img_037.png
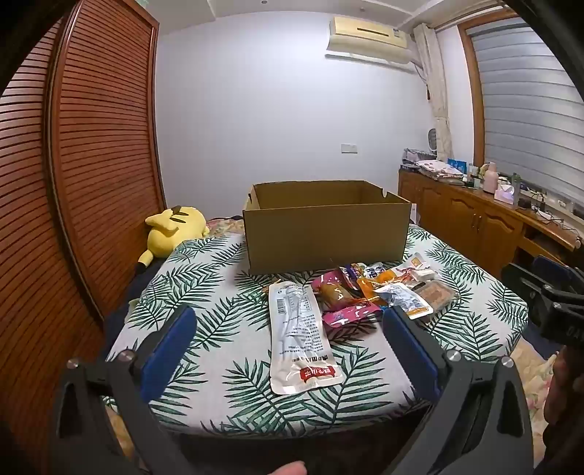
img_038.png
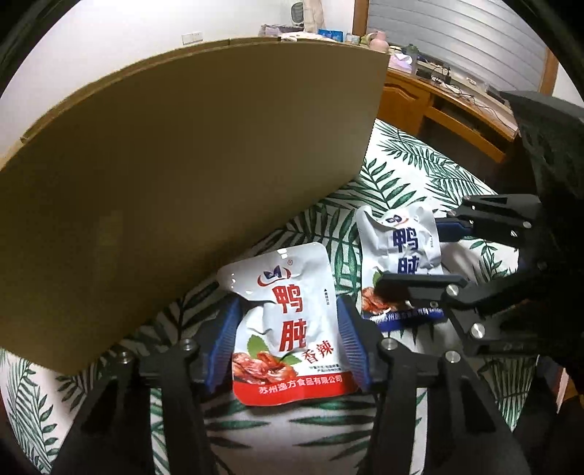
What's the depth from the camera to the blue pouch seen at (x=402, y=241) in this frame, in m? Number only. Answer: 0.14
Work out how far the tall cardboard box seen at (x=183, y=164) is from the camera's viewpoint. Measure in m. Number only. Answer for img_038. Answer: 0.07
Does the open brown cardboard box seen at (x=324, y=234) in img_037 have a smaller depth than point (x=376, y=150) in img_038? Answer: No
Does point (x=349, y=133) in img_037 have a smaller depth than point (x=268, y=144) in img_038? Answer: No
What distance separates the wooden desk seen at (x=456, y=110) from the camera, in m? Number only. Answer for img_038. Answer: 0.80
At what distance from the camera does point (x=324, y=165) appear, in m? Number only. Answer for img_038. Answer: 0.15
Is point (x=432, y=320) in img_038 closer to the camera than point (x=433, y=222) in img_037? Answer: Yes
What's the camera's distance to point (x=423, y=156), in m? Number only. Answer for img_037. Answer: 1.82
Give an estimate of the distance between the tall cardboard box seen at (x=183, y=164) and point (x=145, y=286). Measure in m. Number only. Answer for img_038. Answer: 0.07
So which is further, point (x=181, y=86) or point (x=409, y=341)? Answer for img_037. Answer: point (x=181, y=86)
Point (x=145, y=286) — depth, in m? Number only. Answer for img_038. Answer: 0.10
